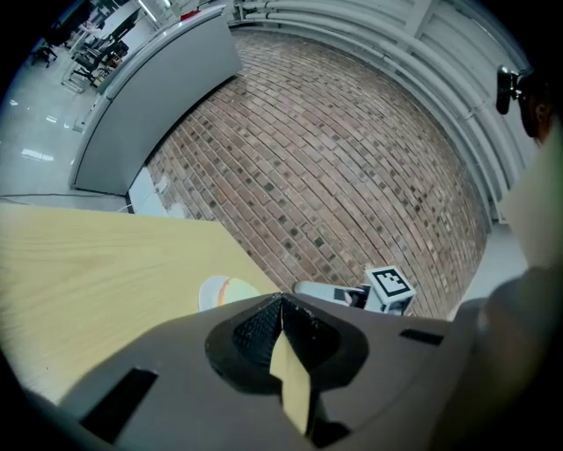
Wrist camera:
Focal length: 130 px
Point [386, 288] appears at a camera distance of 15.2 centimeters.
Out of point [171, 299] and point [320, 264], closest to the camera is point [171, 299].
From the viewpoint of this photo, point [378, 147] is 62.4 centimeters away.
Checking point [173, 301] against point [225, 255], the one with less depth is point [173, 301].
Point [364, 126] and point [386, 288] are 93.3 centimeters apart.
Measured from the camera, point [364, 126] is 63.5 centimeters away.
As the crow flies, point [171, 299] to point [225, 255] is 22.3 centimeters.
